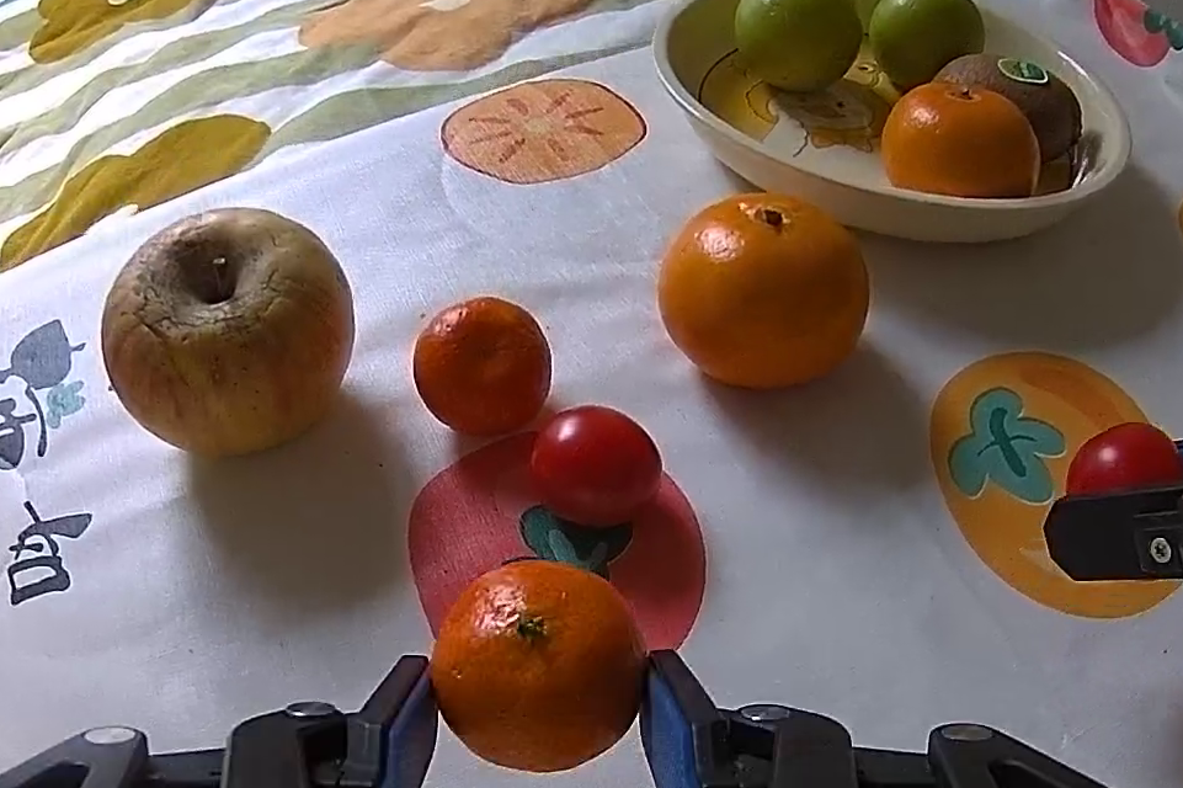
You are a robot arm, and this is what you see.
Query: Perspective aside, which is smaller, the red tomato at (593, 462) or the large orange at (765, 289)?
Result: The red tomato
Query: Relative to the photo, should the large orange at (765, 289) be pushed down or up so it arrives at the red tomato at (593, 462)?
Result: Down
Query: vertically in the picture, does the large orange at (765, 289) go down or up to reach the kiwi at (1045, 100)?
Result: Up
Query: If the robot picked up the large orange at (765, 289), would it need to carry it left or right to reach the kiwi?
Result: Right
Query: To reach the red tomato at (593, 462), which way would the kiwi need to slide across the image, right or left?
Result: Left
